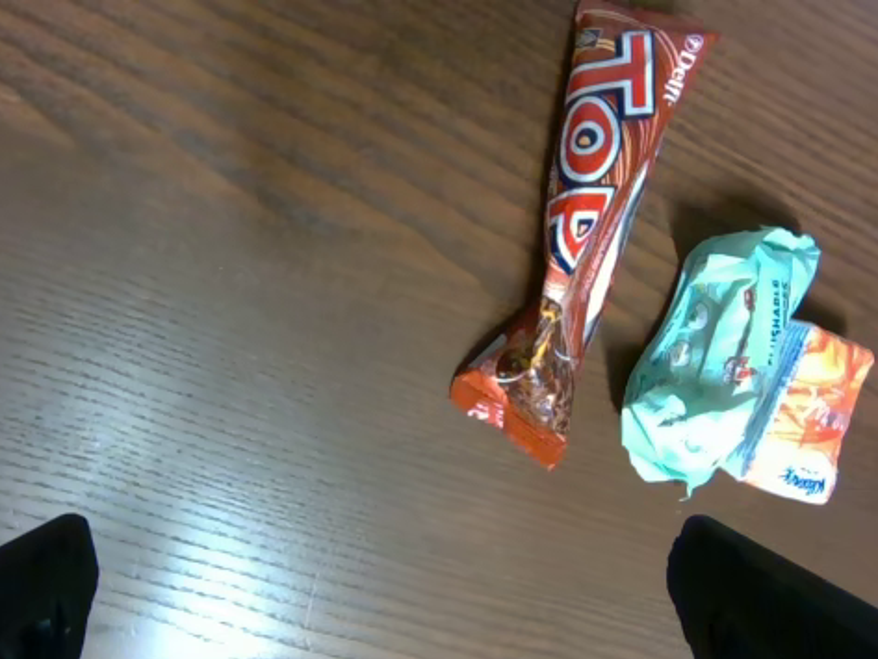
sensor-to-teal packet @ (x=704, y=370) distance (centimeters): 24.6
est. length of the teal packet @ (x=704, y=370) (centimeters): 11.5
